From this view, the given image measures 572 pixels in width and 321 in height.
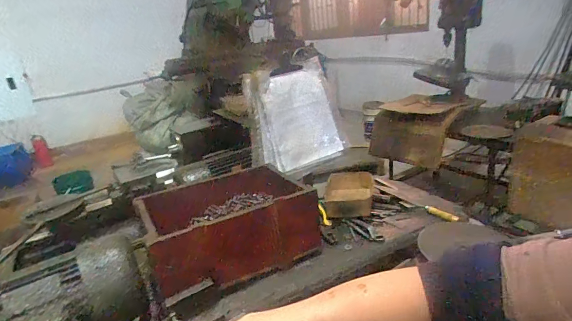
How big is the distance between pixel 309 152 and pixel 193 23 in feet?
2.04

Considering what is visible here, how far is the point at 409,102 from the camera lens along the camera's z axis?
2.67 metres

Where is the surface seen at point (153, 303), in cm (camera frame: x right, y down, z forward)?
(-27.2, 29.4, 70.3)

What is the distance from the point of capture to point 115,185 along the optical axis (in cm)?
134.1

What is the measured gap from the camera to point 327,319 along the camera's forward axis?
0.35 metres

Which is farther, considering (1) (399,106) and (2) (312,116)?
(1) (399,106)

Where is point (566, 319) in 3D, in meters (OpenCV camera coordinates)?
(0.232, 0.132, 0.286)

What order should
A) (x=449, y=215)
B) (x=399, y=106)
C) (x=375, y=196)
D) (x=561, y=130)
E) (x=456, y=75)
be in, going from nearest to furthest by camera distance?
(x=449, y=215) → (x=375, y=196) → (x=561, y=130) → (x=456, y=75) → (x=399, y=106)

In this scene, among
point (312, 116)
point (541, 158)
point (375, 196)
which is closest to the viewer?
point (375, 196)

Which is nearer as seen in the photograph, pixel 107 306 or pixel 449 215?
pixel 107 306

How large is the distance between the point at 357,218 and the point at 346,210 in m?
0.04

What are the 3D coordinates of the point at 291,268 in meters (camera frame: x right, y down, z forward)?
(0.013, 0.243, 0.771)

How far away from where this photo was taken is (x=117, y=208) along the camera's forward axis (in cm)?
125.9

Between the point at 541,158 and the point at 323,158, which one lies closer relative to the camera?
the point at 323,158

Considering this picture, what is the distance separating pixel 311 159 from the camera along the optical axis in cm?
108.8

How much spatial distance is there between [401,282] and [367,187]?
2.299ft

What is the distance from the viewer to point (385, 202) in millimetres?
978

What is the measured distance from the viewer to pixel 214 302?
0.72 metres

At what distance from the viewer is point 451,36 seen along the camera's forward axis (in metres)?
2.16

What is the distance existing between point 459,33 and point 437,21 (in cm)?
19.1

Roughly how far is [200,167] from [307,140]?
347 mm

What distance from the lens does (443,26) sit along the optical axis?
2237mm

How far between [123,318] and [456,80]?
97.39 inches
